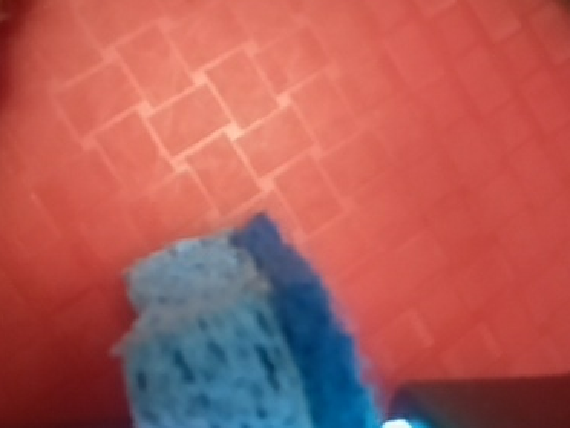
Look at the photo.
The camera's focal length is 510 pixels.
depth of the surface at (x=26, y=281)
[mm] 60 mm
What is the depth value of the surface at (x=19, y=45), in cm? 6.2 cm
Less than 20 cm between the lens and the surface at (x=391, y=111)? Yes
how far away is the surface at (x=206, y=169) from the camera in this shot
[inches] 2.6 in
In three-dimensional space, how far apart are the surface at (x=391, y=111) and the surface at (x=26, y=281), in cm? 5.3 cm
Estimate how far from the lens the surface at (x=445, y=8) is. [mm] 76 mm
